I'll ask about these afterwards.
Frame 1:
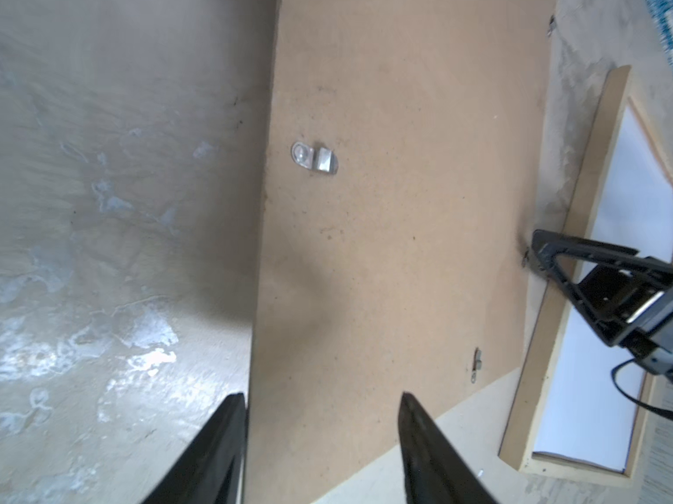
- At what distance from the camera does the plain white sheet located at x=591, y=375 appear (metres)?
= 0.410
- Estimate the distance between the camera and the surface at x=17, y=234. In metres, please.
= 0.117
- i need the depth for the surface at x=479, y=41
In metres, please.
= 0.189
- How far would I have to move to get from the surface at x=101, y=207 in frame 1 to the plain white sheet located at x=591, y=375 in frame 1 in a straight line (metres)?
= 0.550
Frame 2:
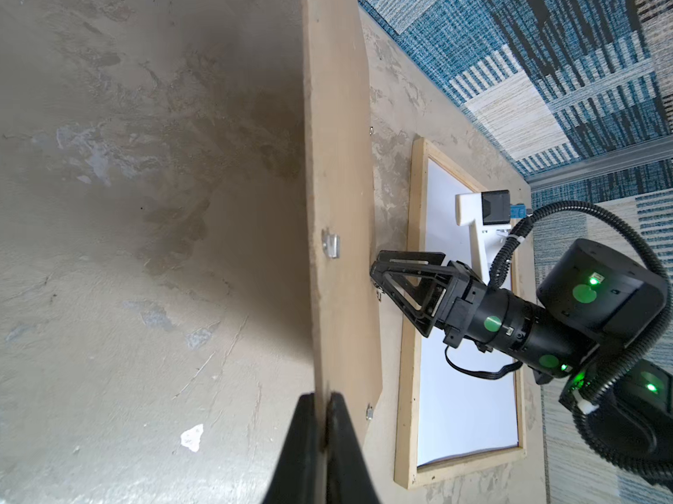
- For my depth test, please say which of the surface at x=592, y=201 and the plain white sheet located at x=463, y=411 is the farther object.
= surface at x=592, y=201
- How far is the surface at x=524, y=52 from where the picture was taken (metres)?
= 0.510
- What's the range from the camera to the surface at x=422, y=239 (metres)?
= 0.433
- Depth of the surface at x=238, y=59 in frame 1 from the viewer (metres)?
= 0.154
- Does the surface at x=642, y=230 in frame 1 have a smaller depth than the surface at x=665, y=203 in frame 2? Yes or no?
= yes
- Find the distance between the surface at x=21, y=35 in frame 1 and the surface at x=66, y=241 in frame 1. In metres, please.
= 0.081
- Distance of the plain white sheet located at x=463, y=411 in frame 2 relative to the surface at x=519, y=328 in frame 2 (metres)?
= 0.225
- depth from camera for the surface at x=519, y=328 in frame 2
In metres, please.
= 0.299
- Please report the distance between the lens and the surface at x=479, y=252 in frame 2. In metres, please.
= 0.306
